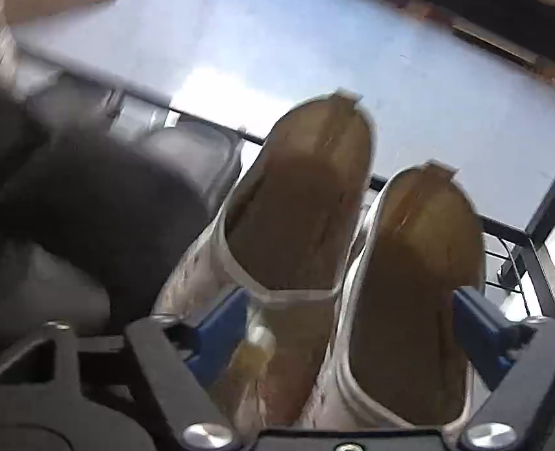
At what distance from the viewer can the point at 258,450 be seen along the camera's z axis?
0.191 feet

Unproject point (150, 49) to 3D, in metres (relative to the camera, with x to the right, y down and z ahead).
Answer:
(-0.214, -0.279, 0.731)

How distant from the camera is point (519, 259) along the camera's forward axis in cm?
43.7

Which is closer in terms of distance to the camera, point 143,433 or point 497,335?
point 143,433

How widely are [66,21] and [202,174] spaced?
1.931 ft

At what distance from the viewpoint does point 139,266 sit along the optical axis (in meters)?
0.23

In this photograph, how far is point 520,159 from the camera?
0.84 metres

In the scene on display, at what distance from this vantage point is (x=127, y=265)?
0.23 meters

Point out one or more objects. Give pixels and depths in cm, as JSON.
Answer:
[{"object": "black slides", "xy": [76, 224], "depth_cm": 22.3}]

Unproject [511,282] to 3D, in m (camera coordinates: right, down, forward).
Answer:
(0.227, 0.060, 0.433)

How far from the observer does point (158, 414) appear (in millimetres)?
66

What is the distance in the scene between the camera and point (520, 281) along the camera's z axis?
1.403ft

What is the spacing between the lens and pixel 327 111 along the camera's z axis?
0.925 ft

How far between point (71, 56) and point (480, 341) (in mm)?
678

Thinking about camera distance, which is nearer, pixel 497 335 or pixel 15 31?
pixel 497 335

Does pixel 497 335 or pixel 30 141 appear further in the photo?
pixel 30 141

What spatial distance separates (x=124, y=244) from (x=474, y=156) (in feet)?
2.24

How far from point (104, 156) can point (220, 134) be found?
161 millimetres
